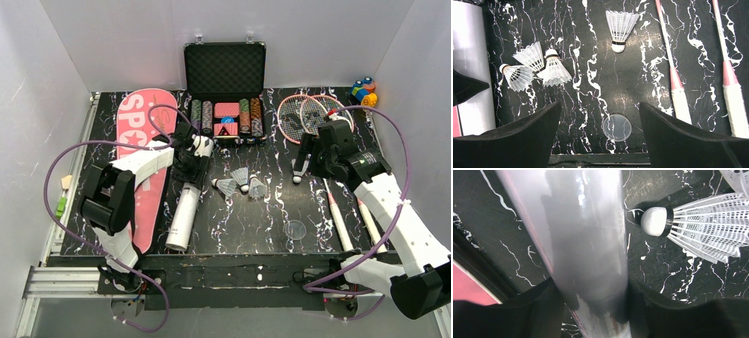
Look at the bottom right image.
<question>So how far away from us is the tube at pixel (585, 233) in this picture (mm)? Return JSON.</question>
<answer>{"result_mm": 69}</answer>
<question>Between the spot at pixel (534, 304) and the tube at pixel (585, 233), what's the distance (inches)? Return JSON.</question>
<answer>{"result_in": 1.6}</answer>
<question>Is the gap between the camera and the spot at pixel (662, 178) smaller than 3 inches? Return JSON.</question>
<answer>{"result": false}</answer>
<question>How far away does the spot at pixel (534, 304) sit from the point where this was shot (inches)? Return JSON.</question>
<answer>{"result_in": 2.7}</answer>
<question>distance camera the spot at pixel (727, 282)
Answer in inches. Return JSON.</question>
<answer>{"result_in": 9.3}</answer>
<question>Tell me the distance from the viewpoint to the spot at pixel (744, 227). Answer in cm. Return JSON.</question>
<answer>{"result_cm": 11.4}</answer>
